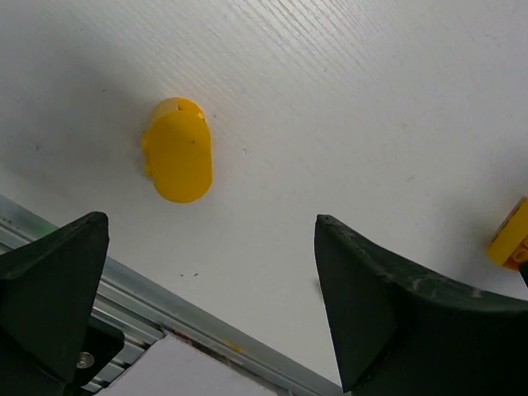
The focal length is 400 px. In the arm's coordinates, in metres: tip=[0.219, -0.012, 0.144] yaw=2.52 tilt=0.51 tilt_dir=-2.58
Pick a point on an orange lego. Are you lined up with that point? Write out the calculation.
Orange lego: pixel (524, 235)
Where the gripper would land: (181, 138)
Gap right in the picture ≈ 0.293 m
Gap up in the picture ≈ -0.108 m
Picture right, in the arm's axes = (cos(yaw), sin(yaw)) = (cos(2.52), sin(2.52)) = (-0.813, 0.582)
Picture up, in the arm's axes = (-sin(yaw), cos(yaw)) = (-0.582, -0.813)
Move = gap right × picture right + gap up × picture up = 0.293 × (-0.813, 0.582) + (-0.108) × (-0.582, -0.813) = (-0.175, 0.258) m
Target = tip + move = (0.219, -0.012) + (-0.175, 0.258) = (0.044, 0.246) m
Length of the move = √((-0.175)² + 0.258²) = 0.312 m
Lined up (within 0.02 m)? 0.312 ≥ 0.02, so no
